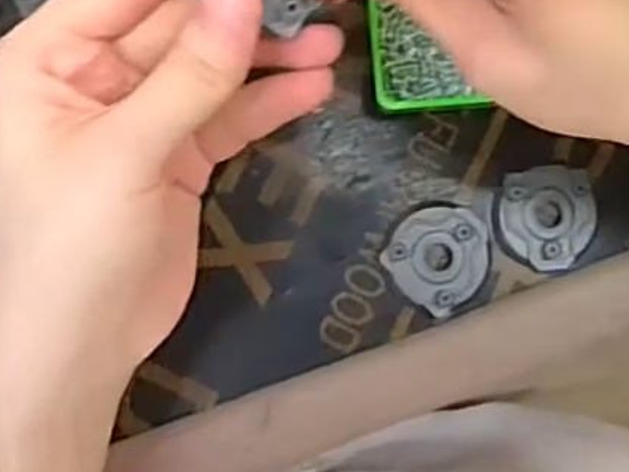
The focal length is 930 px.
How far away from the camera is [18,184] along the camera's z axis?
242 mm

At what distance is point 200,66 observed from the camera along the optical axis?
23.8 cm

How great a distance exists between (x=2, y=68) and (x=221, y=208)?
0.404ft

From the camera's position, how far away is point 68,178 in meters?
0.24

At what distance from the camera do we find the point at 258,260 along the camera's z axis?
36.0 centimetres

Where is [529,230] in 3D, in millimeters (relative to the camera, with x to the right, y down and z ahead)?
(84, -2, 356)

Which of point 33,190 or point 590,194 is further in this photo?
point 590,194

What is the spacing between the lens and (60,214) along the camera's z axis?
0.24 metres

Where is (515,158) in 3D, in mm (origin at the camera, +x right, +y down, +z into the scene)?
(79, -30, 357)

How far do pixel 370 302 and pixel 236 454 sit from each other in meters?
0.07

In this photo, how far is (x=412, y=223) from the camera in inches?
14.11

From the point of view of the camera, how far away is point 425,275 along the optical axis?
0.35 meters

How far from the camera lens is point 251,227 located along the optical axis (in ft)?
1.18

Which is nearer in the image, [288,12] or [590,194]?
[288,12]

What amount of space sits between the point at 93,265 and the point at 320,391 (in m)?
0.13

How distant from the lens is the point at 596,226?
0.36 metres

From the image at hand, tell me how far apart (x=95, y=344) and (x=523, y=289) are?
17.6cm

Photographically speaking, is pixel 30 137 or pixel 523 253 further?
pixel 523 253

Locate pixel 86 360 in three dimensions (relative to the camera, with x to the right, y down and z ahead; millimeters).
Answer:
(-59, 32, 254)

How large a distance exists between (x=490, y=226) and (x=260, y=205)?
90 mm

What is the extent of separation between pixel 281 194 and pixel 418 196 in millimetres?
53
